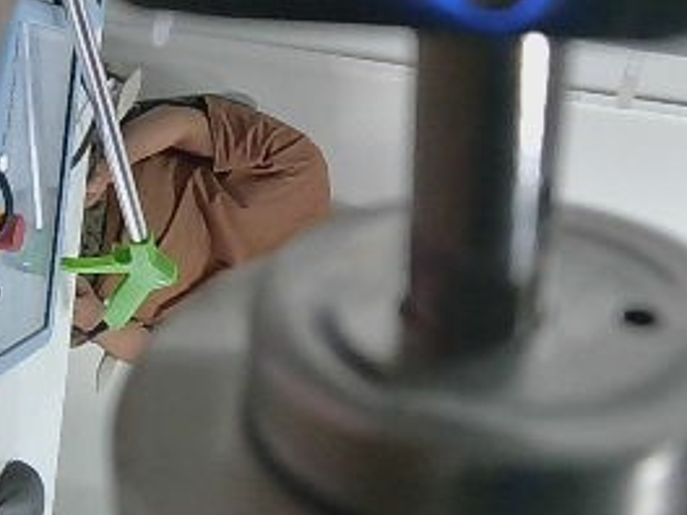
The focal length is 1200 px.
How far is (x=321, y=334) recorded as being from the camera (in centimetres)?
14.6

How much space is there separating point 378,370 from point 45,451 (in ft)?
3.916

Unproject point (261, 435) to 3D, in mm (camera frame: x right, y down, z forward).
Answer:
(-10, 21, 143)

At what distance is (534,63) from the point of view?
0.442 feet

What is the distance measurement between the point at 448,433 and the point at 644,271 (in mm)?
47

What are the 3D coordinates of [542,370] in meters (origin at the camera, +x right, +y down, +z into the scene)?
(0.023, 0.013, 0.141)

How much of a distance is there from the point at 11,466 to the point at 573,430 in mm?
1071

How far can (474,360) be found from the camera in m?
0.142

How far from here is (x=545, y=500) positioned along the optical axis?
0.128m

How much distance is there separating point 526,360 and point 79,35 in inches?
34.81

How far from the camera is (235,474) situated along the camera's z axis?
0.466ft

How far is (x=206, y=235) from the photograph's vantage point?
222.8 cm

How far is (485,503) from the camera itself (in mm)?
128

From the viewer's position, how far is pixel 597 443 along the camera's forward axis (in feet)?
0.423

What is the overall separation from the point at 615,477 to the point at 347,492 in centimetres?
2.9

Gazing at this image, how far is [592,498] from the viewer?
0.420 ft

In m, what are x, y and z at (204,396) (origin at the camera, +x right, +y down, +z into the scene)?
(-0.018, 0.018, 0.155)
